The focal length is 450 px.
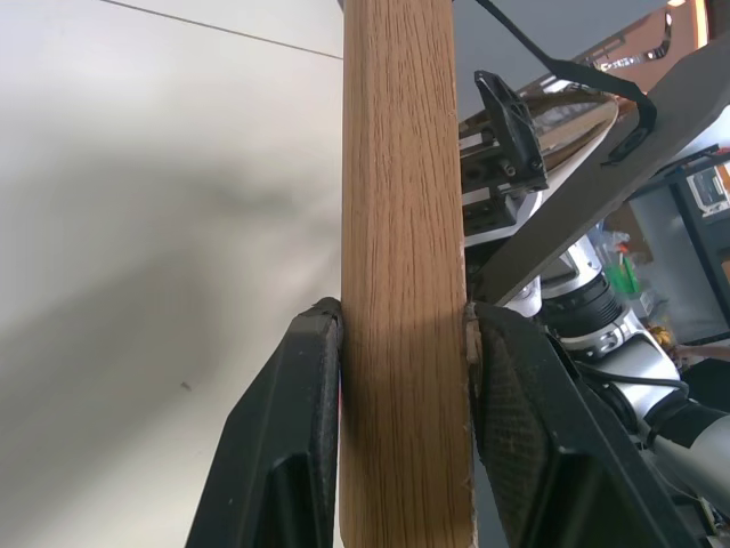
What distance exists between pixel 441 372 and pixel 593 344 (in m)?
0.323

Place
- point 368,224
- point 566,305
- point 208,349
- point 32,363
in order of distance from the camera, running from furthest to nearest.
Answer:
point 566,305 → point 208,349 → point 32,363 → point 368,224

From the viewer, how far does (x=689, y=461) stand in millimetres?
317

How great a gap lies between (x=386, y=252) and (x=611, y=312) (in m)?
0.327

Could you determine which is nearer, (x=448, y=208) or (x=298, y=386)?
(x=298, y=386)

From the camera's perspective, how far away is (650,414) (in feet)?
1.137

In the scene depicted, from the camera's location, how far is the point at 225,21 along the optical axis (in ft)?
1.188

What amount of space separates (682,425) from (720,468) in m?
0.035

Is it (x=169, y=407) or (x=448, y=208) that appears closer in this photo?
(x=448, y=208)

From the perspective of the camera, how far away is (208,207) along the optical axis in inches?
10.84

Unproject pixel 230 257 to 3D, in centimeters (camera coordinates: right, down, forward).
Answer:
(-7.9, -1.2, 27.7)

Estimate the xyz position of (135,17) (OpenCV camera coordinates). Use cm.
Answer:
(-14.1, -16.4, 28.2)

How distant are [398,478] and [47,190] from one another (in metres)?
0.201

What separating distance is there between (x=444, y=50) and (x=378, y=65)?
0.64 inches

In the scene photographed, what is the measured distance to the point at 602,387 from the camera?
35.5 cm

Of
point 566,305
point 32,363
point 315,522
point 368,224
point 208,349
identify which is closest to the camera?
point 315,522

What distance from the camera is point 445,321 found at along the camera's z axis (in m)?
0.087

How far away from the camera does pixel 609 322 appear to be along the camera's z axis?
35.2cm

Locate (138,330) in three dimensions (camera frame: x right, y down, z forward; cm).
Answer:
(-10.4, 2.5, 21.3)

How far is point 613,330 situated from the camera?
354 mm

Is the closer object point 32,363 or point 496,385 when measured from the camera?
point 496,385

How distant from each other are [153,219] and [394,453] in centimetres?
20.5

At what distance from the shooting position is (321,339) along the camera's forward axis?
0.079 metres
